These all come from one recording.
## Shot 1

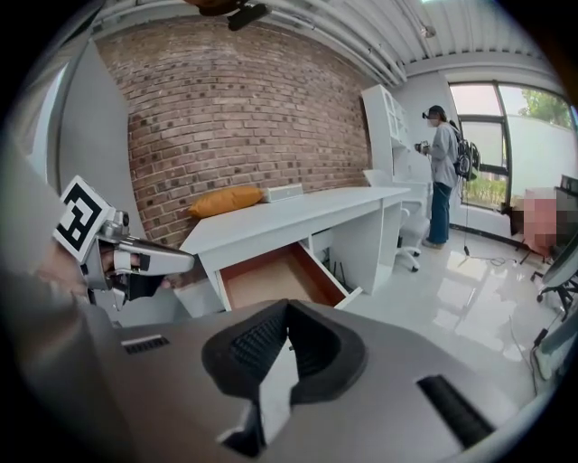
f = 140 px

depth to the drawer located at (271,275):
49.6 centimetres.
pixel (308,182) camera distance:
105.5 centimetres.
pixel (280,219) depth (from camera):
36.3 centimetres.
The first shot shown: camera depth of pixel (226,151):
70.1 centimetres.
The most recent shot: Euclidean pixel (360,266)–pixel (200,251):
99.0 centimetres.
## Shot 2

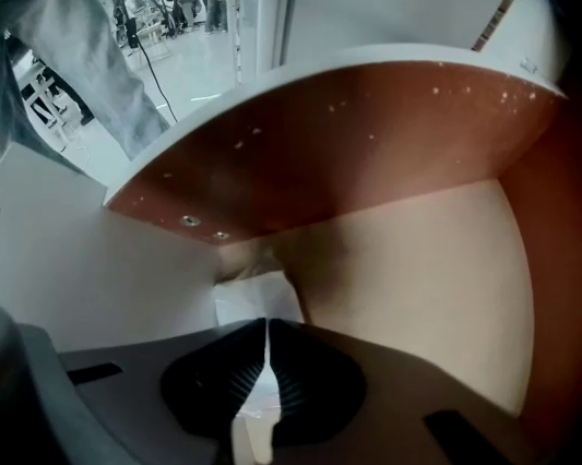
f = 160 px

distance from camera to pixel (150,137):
25.0 centimetres.
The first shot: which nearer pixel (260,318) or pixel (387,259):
Pixel (260,318).
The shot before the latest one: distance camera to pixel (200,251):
24.3 centimetres.
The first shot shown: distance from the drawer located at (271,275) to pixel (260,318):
42.9 centimetres.
